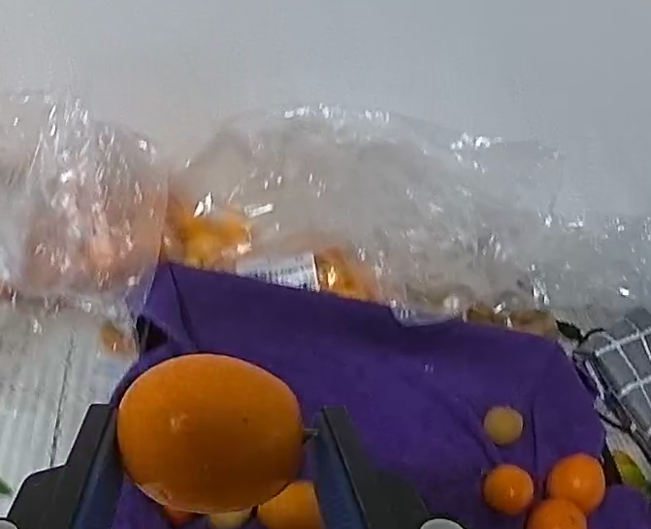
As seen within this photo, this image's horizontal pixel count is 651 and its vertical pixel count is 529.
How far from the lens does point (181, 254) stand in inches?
15.71

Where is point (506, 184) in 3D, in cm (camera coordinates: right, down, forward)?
(14.4, -6.2, 45.5)

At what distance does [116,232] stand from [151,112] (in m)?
0.119

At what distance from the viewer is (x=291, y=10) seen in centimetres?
40.8

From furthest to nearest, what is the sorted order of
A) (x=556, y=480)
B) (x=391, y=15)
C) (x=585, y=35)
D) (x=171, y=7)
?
(x=585, y=35)
(x=391, y=15)
(x=171, y=7)
(x=556, y=480)

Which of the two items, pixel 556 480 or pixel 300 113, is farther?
pixel 300 113

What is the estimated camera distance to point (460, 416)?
1.324 ft

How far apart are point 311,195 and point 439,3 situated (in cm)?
18.0

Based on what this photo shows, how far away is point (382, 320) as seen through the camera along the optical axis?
1.392 feet

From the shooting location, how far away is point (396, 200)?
1.528 ft

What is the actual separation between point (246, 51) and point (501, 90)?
21.4cm

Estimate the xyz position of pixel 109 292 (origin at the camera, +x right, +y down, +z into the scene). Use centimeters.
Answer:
(-13.1, 1.7, 34.8)

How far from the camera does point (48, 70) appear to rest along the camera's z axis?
0.397m

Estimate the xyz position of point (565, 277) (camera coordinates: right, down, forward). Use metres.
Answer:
(0.192, 0.010, 0.450)

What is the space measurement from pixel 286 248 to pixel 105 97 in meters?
0.179

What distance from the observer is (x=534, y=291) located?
1.450 feet

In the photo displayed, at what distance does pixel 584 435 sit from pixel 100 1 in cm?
47.0

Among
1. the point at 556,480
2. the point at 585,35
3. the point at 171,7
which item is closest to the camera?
the point at 556,480

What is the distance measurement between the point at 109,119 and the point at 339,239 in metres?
0.199

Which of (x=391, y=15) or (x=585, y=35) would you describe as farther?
(x=585, y=35)

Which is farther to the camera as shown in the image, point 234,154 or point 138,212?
point 234,154

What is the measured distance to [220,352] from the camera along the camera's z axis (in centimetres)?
38.1

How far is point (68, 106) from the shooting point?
354 mm
